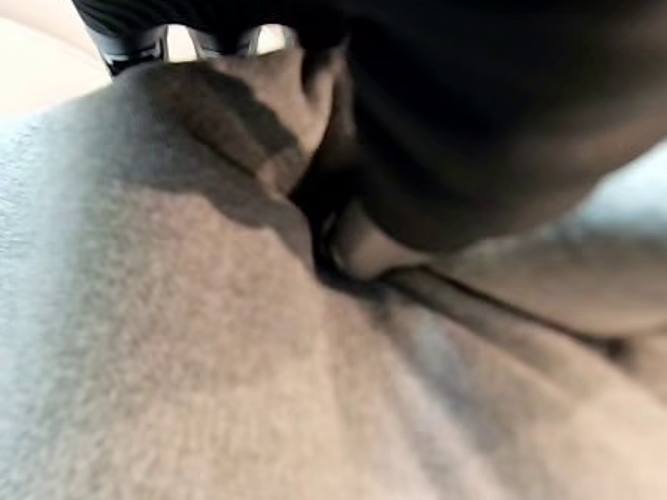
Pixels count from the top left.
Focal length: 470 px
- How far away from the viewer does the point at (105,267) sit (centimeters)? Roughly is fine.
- 8 cm
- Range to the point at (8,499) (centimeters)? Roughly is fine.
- 6 cm
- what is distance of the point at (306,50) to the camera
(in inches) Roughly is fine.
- 4 in
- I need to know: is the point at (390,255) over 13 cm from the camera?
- no
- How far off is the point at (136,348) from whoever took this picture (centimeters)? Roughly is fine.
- 7 cm
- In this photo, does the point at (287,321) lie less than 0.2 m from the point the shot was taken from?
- yes
